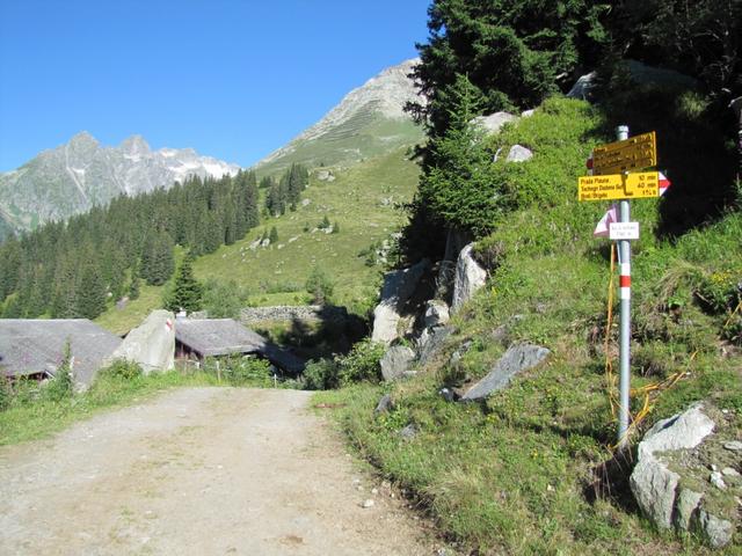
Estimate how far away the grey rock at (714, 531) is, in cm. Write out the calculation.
Endpoints: (700, 510), (730, 542)
True size ≈ 33.8 cm
Size in the image = √((730 − 700)² + (542 − 510)²) = 44 px
Focal length ≈ 530 px
Distance = focal length × true size / size in the image = 530 × 33.8 / 44 = 407.1 cm
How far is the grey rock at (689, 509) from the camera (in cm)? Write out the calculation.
Endpoints: (692, 490), (677, 529)
True size ≈ 34.2 cm
Size in the image = √((692 − 677)² + (529 − 490)²) = 42 px
Distance = focal length × true size / size in the image = 530 × 34.2 / 42 = 431.6 cm
